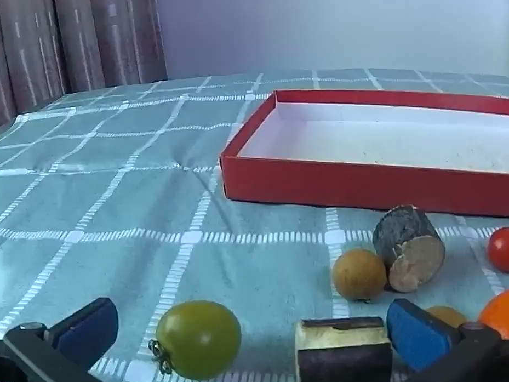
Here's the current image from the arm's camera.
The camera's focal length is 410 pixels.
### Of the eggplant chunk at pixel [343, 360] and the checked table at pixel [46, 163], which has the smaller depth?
the eggplant chunk

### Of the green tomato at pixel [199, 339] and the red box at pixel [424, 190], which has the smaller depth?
the green tomato

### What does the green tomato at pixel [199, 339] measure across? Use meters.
0.035 m

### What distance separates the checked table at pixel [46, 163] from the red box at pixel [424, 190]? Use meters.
0.364 m

